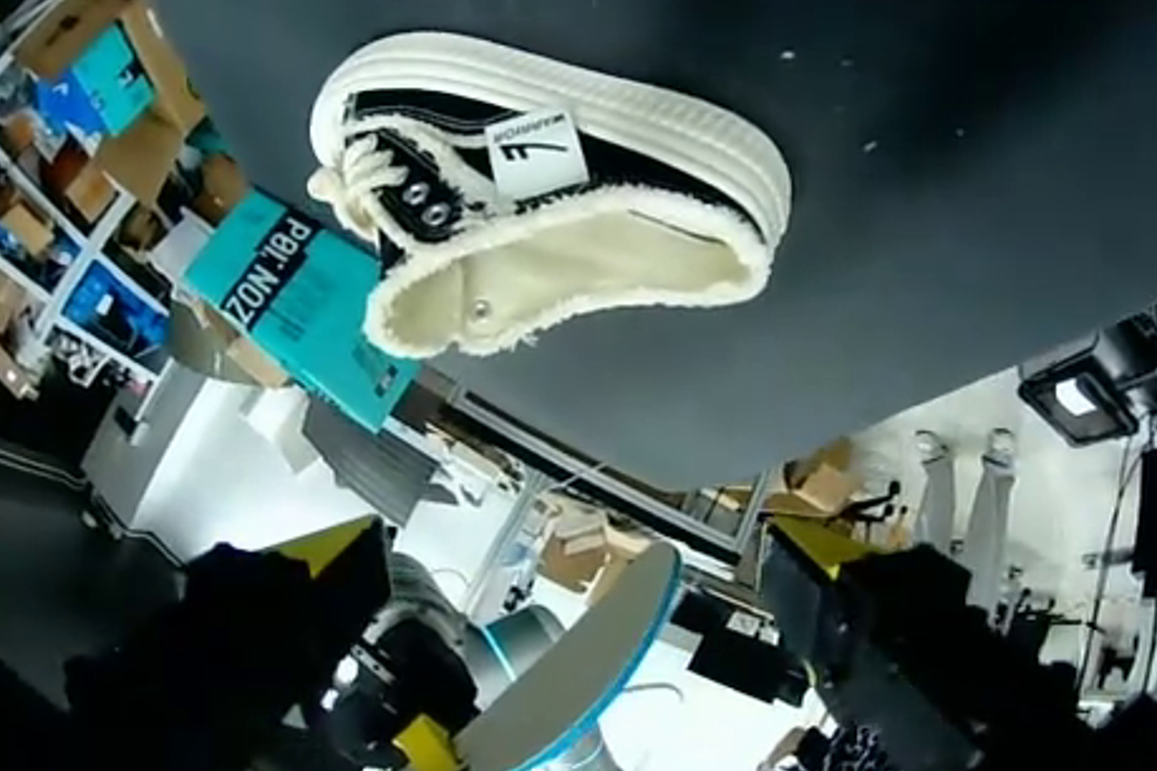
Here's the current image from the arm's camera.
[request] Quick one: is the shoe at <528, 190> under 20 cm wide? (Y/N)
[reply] Y
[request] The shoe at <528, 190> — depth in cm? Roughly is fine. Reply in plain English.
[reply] That's 19 cm.
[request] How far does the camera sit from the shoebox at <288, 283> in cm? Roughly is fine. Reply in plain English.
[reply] I'd estimate 52 cm.
